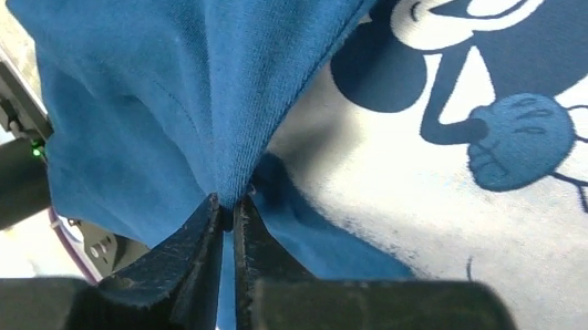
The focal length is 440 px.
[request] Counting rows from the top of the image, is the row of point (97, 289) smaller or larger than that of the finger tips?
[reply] The row number is larger for point (97, 289).
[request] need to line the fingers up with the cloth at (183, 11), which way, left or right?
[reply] From what I can see, left.
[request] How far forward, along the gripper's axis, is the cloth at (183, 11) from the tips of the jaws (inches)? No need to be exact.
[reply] Approx. 2 inches.
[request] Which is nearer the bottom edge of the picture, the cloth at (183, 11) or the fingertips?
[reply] The fingertips are nearer the bottom of the picture than the cloth at (183, 11).
